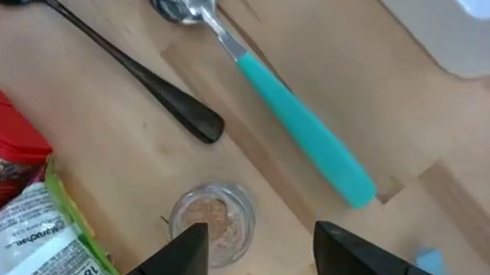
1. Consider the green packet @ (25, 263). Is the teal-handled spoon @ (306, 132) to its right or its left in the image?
right
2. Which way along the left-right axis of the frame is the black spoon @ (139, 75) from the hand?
left
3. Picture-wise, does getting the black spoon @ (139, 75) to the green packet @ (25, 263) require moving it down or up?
down
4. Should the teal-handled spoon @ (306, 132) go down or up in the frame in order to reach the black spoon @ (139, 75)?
up
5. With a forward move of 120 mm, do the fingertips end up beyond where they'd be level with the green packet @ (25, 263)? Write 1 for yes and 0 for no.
1
